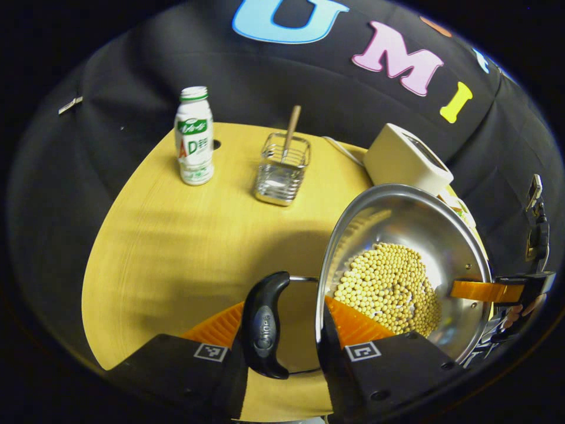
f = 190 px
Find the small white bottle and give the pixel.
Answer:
(194, 144)
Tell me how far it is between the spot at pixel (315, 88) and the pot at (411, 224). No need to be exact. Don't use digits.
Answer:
Twenty inches.
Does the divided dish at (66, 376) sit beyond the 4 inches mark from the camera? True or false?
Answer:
Can't see any divided dish.
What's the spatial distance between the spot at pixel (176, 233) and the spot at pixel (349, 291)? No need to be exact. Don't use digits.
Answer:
Ten inches.
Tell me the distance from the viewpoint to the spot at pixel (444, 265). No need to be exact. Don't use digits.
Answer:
Seven inches.
